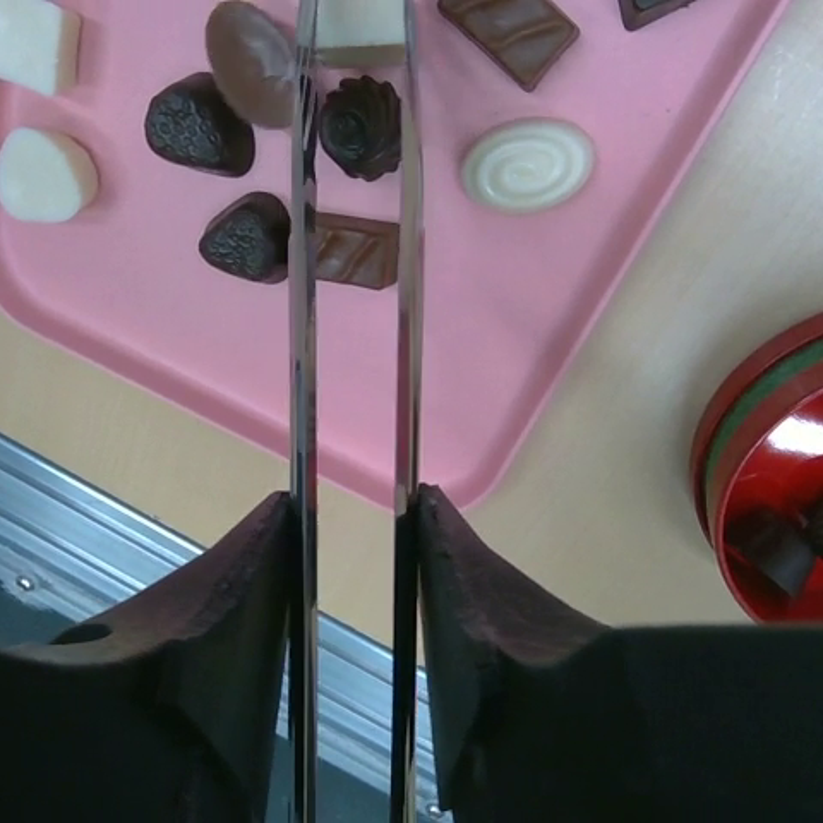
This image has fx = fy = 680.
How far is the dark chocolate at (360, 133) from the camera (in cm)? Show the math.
Physical size ≈ 2.8 cm
Edge pixels: (360, 78), (360, 177)
Size in pixels = 177 - 78 = 99 px
Distance from the camera = focal length × physical size / size in pixels = 680 × 2.8 / 99 = 19.2 cm
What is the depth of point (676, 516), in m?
0.243
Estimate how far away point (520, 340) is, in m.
0.227
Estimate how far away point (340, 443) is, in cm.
26.3
